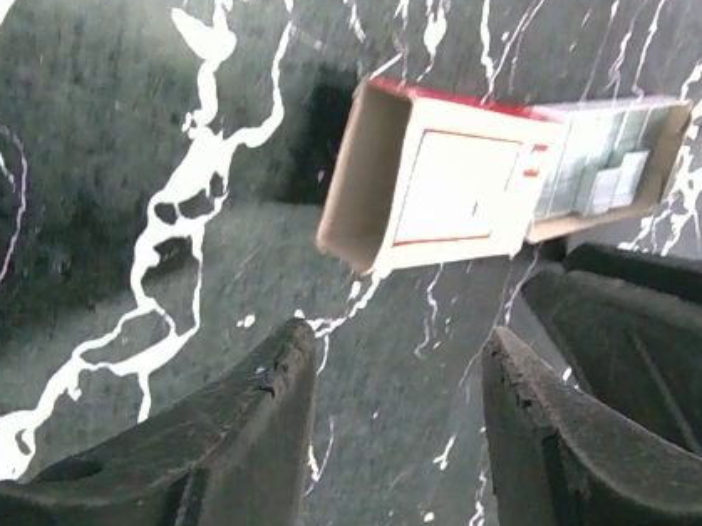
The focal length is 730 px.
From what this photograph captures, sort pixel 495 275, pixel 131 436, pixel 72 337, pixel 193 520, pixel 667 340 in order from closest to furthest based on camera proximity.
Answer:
pixel 193 520, pixel 131 436, pixel 72 337, pixel 667 340, pixel 495 275

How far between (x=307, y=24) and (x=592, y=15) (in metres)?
0.094

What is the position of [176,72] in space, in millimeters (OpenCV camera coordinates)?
(-32, -35, 137)

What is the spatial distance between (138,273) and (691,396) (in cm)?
14.8

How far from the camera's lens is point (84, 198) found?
0.455 feet

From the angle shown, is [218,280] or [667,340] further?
[667,340]

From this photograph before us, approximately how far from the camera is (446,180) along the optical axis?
164 millimetres

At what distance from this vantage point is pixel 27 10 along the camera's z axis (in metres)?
0.118

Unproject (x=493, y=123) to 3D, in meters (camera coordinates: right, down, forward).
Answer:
(0.033, -0.033, 0.167)

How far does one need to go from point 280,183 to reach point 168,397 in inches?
2.29

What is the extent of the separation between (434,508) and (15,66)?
0.752ft

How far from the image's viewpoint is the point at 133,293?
15.5 centimetres

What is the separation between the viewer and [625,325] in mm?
203

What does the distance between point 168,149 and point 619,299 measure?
0.433 ft

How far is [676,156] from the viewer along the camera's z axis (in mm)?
245

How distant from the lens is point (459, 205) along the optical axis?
171 mm

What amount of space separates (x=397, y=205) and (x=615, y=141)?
104 mm

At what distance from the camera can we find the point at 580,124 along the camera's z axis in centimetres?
21.0

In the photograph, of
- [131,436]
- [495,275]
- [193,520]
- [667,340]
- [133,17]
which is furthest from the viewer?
[495,275]

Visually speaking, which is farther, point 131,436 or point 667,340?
point 667,340

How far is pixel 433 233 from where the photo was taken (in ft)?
0.554

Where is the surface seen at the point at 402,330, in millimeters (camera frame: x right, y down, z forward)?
(16, 20, 218)
